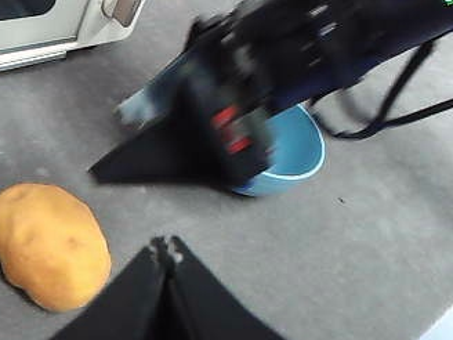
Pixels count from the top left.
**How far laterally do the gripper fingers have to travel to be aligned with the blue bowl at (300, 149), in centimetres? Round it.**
12 centimetres right

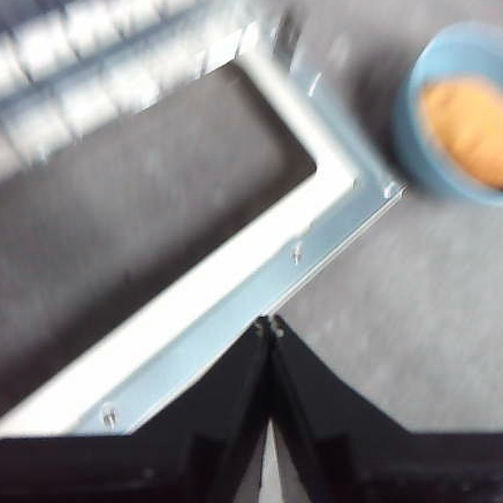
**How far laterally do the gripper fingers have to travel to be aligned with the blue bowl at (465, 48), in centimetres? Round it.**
14 centimetres right

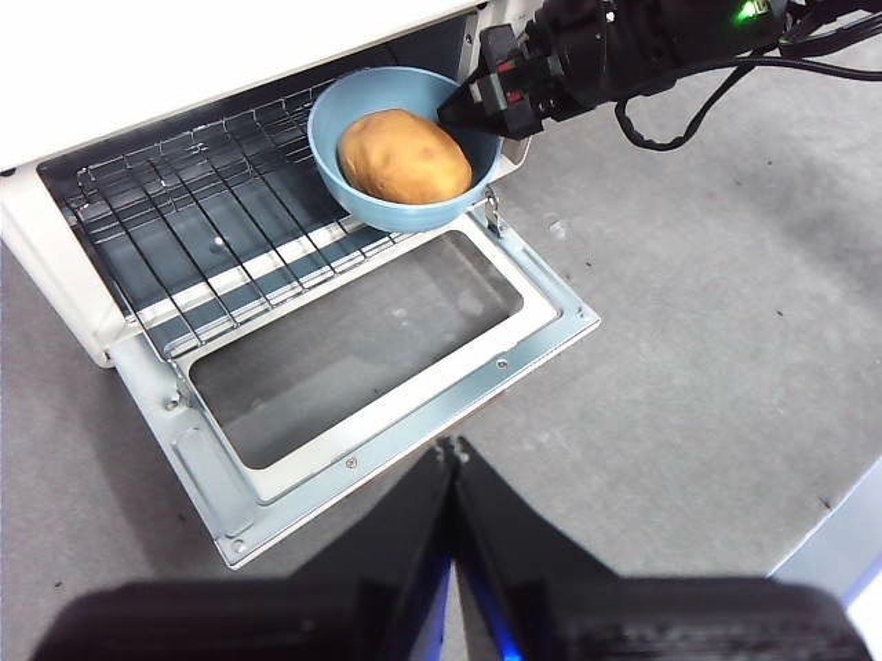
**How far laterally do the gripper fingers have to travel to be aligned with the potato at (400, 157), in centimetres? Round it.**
3 centimetres left

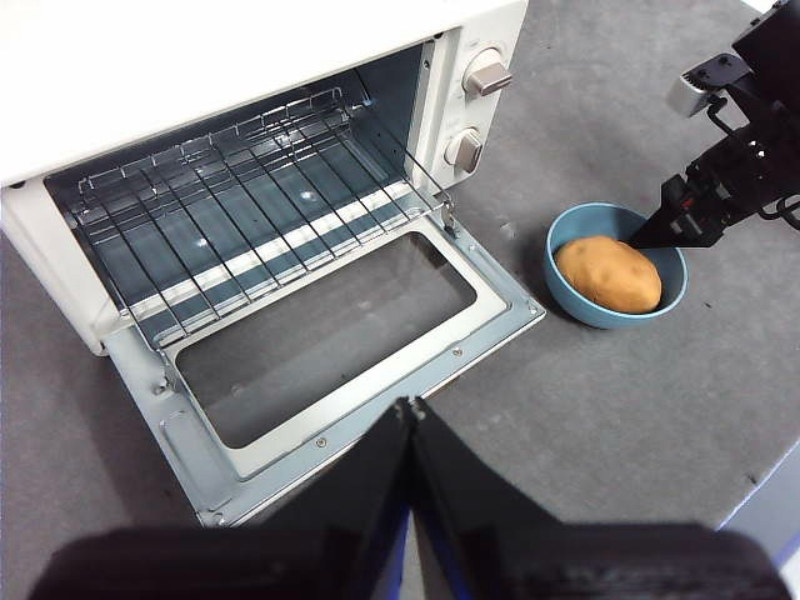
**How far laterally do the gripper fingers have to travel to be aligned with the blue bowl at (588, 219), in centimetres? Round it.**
16 centimetres right

